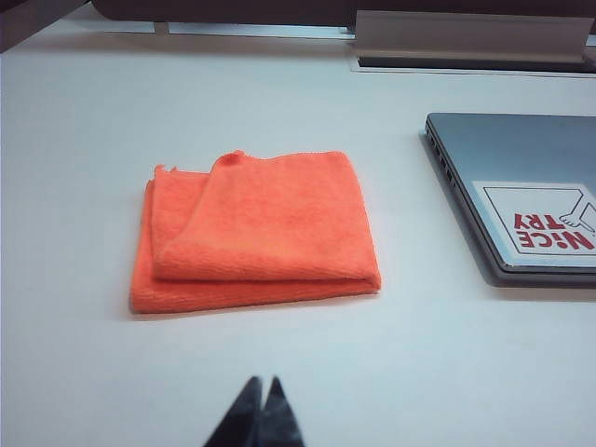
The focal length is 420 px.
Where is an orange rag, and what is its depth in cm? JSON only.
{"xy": [257, 230], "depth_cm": 29.7}
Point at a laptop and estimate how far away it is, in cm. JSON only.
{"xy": [518, 171], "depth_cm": 35.6}
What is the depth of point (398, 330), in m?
0.252
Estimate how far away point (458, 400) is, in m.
0.218
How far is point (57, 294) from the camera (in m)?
0.266
